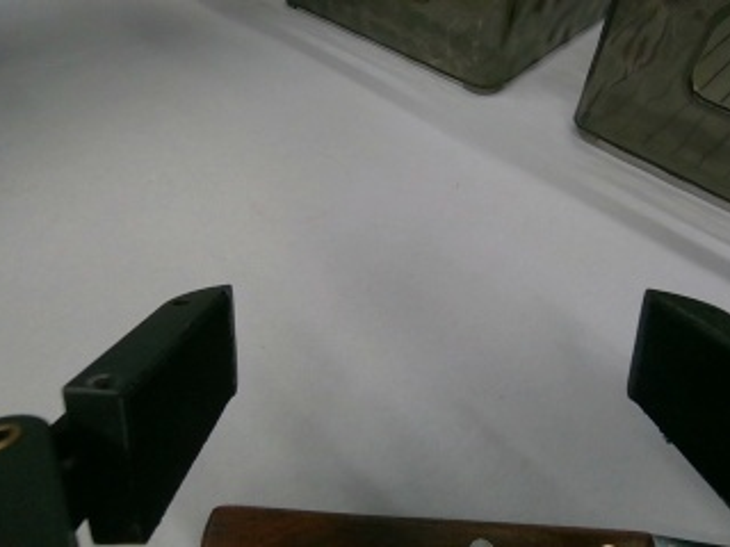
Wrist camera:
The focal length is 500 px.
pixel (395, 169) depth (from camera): 19.3 centimeters
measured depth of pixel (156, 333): 7.5 centimeters
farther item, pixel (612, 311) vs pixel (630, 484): Pixel (612, 311)
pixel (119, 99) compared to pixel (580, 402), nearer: Pixel (580, 402)
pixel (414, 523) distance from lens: 11.0 centimeters
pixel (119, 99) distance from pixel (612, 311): 23.1 centimeters
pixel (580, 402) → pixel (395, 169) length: 10.8 centimeters
